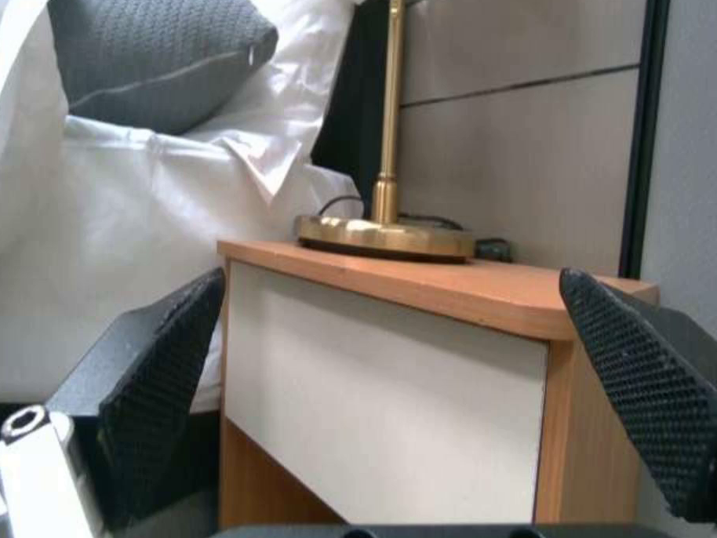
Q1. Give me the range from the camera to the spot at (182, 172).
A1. approximately 0.419 metres

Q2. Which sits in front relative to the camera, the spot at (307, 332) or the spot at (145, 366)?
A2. the spot at (145, 366)

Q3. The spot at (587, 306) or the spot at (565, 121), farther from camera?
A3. the spot at (565, 121)

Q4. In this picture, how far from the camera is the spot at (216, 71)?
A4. approximately 0.449 metres

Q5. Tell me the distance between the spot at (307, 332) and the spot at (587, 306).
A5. approximately 0.242 metres

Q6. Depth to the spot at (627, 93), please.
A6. approximately 0.416 metres

